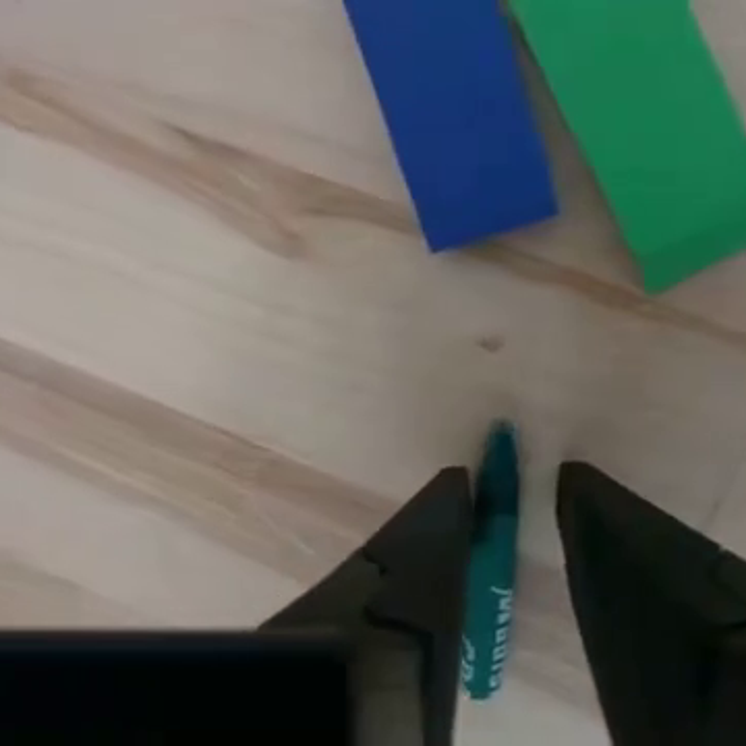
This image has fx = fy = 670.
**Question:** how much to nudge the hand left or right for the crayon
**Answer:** left: 4 mm

